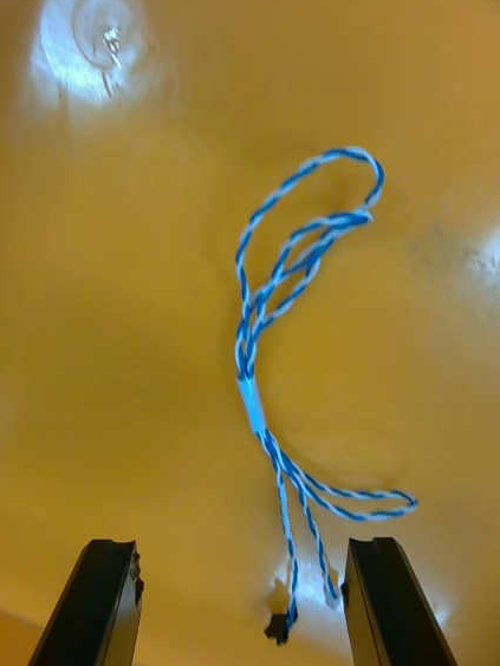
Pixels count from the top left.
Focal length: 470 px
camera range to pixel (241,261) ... 0.144 metres
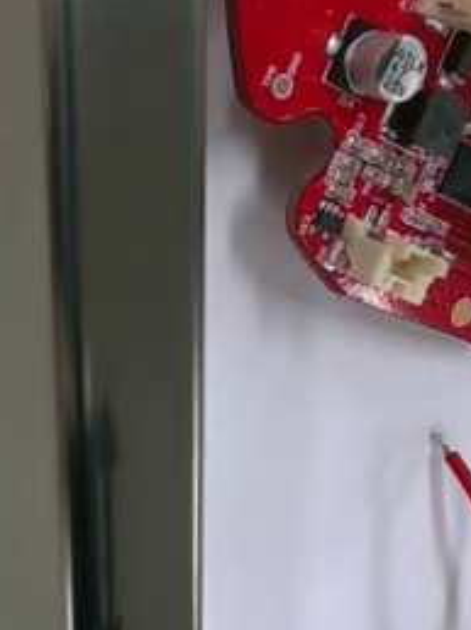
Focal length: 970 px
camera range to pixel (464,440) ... 0.152 metres
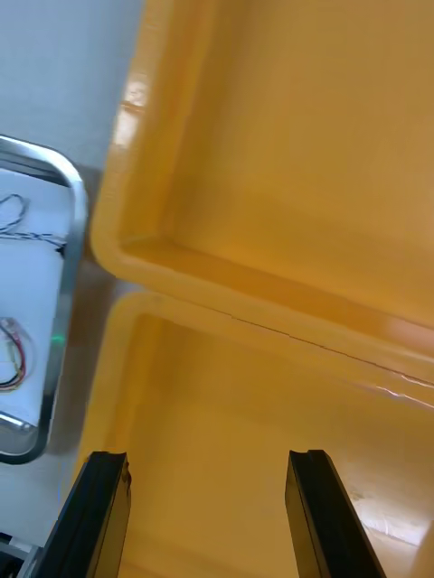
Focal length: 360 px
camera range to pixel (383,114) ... 0.229 metres
